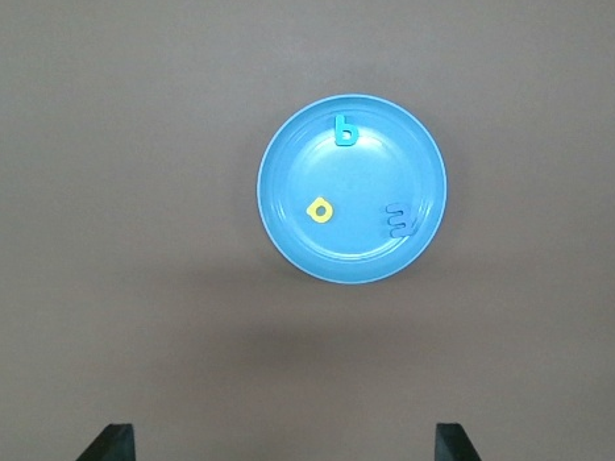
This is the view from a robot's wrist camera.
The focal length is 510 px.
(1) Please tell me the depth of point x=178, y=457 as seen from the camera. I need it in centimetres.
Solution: 60.5 centimetres
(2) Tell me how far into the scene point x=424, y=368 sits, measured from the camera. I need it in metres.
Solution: 0.583 metres
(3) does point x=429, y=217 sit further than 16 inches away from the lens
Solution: Yes
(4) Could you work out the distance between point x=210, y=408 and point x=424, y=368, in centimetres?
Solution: 25.5 centimetres
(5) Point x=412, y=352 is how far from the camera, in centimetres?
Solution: 58.0 centimetres
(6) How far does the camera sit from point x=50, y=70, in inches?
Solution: 21.3 inches
